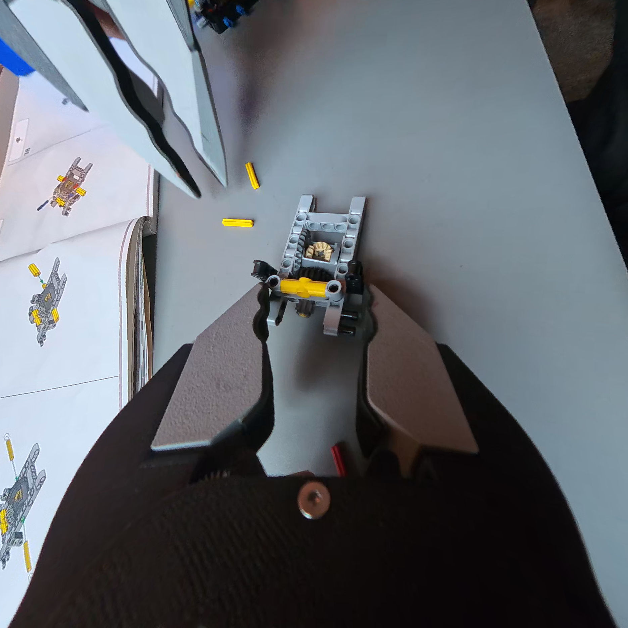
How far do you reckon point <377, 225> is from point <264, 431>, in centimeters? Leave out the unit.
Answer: 13.2
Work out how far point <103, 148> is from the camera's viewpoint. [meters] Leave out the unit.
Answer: 0.249
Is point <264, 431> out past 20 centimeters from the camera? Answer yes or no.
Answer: No
